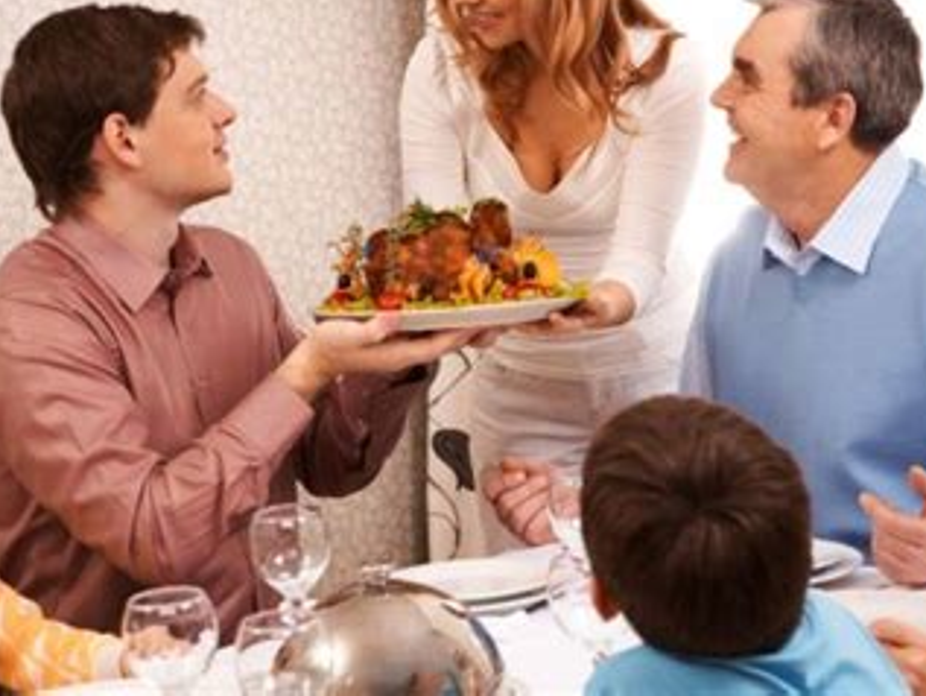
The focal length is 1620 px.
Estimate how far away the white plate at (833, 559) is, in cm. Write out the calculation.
Opposite edges: (812, 562), (864, 562)
Real size ~ 6.5 cm
Size in the image = 864 - 812 = 52 px
Depth = focal length * real size / size in the image = 1620 * 6.5 / 52 = 202.5 cm
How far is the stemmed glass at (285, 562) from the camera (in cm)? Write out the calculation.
Opposite edges: (271, 505), (295, 624)
Real size ~ 13.1 cm
Size in the image = sqrt((295 - 271)**2 + (624 - 505)**2) = 121 px
Depth = focal length * real size / size in the image = 1620 * 13.1 / 121 = 175.4 cm
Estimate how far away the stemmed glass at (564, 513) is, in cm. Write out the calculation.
Opposite edges: (557, 471), (570, 559)
Real size ~ 9.8 cm
Size in the image = sqrt((570 - 557)**2 + (559 - 471)**2) = 89 px
Depth = focal length * real size / size in the image = 1620 * 9.8 / 89 = 178.4 cm
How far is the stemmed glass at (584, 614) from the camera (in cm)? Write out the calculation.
Opposite edges: (549, 561), (612, 654)
Real size ~ 11.0 cm
Size in the image = sqrt((612 - 549)**2 + (654 - 561)**2) = 112 px
Depth = focal length * real size / size in the image = 1620 * 11.0 / 112 = 159.1 cm
